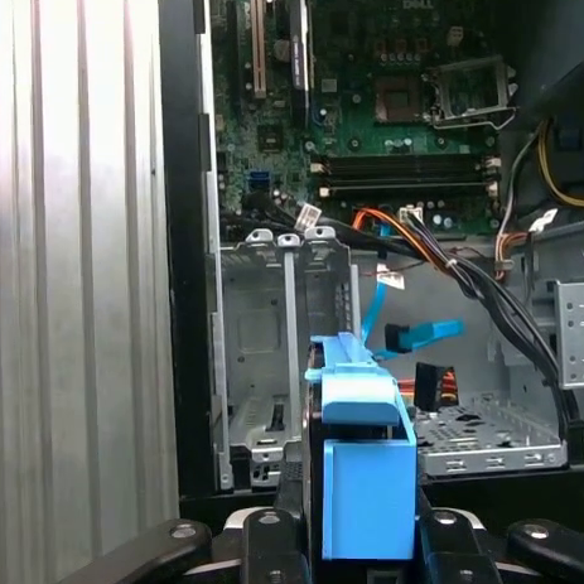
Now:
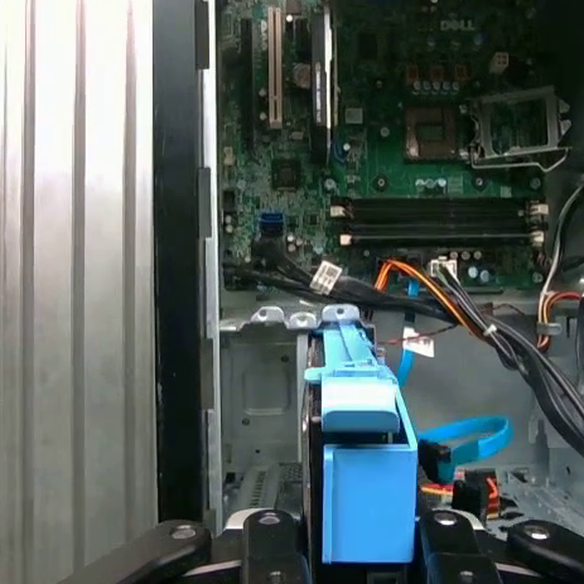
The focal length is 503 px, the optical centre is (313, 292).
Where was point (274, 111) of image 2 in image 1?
[258, 82]
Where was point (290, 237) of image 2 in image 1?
[276, 192]
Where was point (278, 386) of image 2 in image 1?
[269, 327]
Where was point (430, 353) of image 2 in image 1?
[401, 286]
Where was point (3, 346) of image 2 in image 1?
[19, 299]
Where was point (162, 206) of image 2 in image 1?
[170, 144]
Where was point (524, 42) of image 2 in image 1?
[476, 17]
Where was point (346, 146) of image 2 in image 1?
[323, 112]
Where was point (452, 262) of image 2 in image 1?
[418, 210]
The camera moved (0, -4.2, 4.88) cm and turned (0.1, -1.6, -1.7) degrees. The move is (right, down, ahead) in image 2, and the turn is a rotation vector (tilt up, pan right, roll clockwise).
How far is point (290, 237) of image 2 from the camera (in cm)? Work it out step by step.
Same point in image 1: (276, 192)
Lens distortion: small
Without the rotation = (276, 192) rotated by (-0.1, 1.6, 1.7) degrees = (293, 192)
Shift in y = 192 − 237 = -45 px
Pixels from centre = 192 − 292 = -100 px
Depth = (focal length × move down − pixels from centre × move ahead) / shift = (503 × (-4.2) − (-100) × 4.88) / (-45) = (-2112.6 − (-488)) / (-45) = -1624.6 / (-45) = 36.1 cm
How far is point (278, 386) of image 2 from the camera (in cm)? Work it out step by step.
Same point in image 1: (269, 327)
Lens distortion: small
Without the rotation = (269, 327) rotated by (-0.1, 1.6, 1.7) degrees = (282, 327)
Shift in y = 327 − 386 = -59 px
Pixels from centre = 327 − 292 = 35 px
Depth = (focal length × move down − pixels from centre × move ahead) / shift = (503 × (-4.2) − 35 × 4.88) / (-59) = (-2112.6 − 170.8) / (-59) = -2283.4 / (-59) = 38.7 cm
